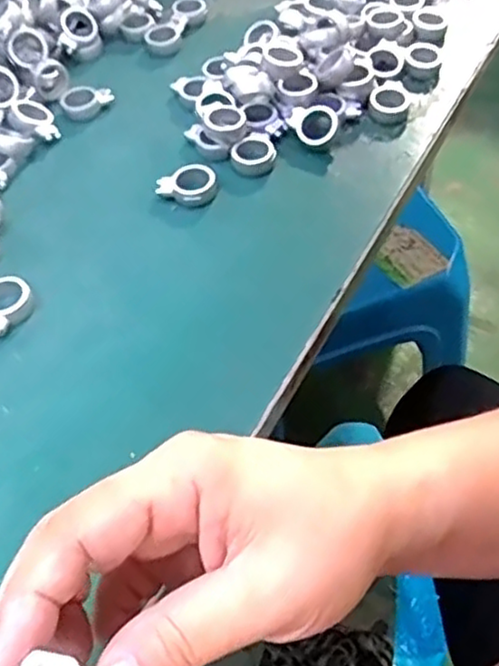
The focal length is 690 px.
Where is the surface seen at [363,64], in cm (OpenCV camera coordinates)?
(7.4, -17.4, 43.6)

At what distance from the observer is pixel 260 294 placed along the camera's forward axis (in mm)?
355

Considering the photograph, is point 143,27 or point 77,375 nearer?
point 77,375

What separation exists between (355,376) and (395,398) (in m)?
0.077

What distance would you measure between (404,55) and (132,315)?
0.846ft

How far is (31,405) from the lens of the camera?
327 mm

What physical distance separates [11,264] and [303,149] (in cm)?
18.0

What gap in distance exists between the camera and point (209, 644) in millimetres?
192

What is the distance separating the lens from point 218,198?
0.396 meters

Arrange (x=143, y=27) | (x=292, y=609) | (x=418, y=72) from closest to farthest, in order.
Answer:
(x=292, y=609)
(x=418, y=72)
(x=143, y=27)

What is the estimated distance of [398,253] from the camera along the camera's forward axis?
0.690 m

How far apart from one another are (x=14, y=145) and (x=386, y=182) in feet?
0.734

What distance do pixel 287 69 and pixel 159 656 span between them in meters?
0.343

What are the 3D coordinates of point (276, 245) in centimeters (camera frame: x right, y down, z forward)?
(1.5, -4.9, 37.6)

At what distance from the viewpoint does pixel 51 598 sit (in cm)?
18.9

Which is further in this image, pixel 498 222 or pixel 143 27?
pixel 498 222

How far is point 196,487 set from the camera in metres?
0.202

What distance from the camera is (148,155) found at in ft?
1.391

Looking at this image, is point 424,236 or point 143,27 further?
point 424,236

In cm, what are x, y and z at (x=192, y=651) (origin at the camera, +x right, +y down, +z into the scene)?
(-1.5, 8.7, 19.3)

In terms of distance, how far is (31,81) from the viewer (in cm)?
45.1

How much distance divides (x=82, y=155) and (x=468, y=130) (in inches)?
45.96

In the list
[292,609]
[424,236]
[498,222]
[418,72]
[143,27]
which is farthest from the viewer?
[498,222]
